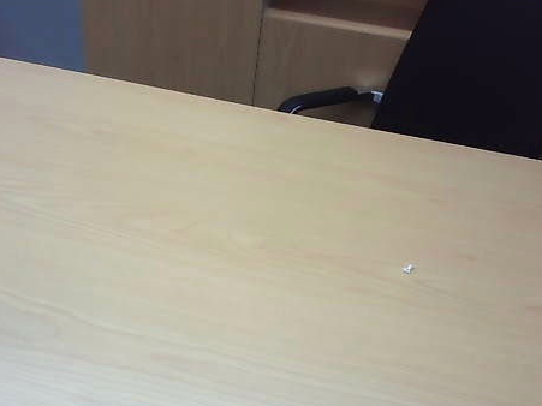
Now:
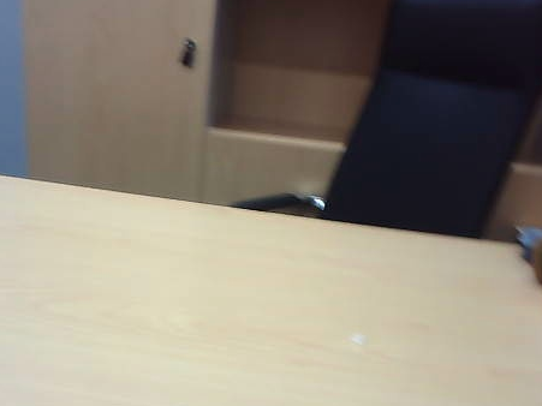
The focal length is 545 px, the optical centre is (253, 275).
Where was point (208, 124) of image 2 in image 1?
[265, 3]
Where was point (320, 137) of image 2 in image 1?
[384, 22]
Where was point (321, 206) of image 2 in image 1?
[380, 102]
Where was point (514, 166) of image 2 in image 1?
out of view
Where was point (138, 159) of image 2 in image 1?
[194, 42]
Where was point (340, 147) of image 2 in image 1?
[406, 35]
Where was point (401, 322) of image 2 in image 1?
[450, 251]
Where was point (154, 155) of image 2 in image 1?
[210, 38]
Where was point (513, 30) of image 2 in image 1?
out of view
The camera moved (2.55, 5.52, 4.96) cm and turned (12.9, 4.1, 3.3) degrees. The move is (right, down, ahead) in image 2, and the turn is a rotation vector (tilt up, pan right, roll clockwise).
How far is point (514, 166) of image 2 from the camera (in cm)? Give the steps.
Match in image 1: out of view, so can't triangulate
Estimated depth ≈ 159.3 cm
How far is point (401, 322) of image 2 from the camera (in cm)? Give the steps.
Match in image 1: (450, 251)
Lens distortion: small
Without the rotation = (450, 251) rotated by (-12.9, -4.1, -3.3) degrees = (411, 364)
Shift in y = 364 - 322 = 42 px
Pixels from centre = 364 - 275 = 89 px
Depth = (focal length · move down - pixels from centre · move ahead) / shift = (545 · 5.52 - 89 · 4.96) / 42 = (3008.4 - 441.44) / 42 = 2566.96 / 42 = 61.1 cm
